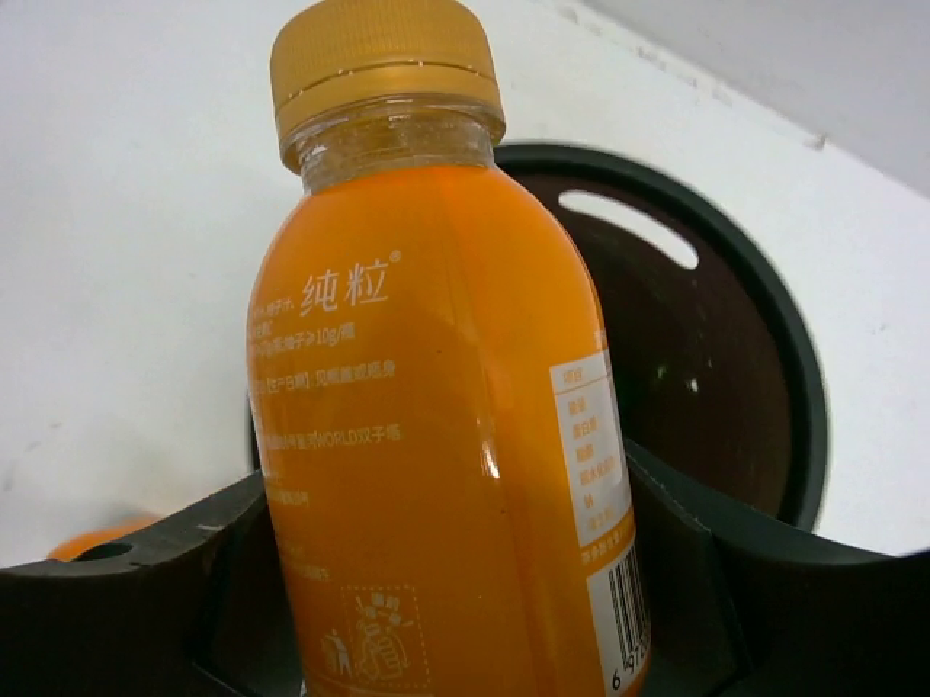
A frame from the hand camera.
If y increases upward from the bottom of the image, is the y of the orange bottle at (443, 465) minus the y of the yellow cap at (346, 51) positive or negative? Negative
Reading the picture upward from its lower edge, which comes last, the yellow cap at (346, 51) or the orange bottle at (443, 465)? The yellow cap
